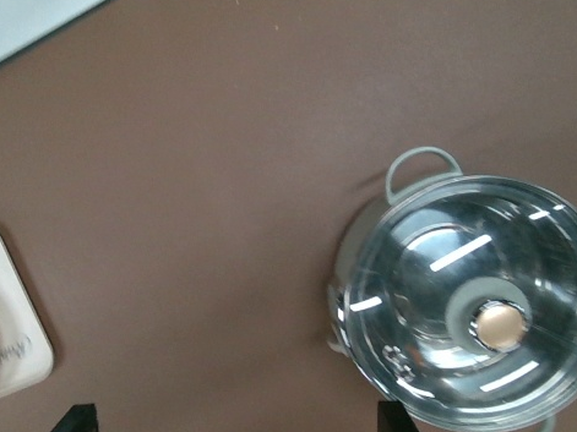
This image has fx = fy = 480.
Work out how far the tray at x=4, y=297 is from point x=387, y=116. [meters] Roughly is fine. About 0.54 m.
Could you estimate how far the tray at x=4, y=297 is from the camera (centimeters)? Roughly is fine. 60 cm from the camera.
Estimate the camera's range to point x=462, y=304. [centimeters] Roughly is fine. Approximately 42 cm.
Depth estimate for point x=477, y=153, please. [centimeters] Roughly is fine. Around 56 cm.
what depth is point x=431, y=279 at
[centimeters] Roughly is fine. About 54 cm from the camera.
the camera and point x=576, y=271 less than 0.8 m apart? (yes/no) yes
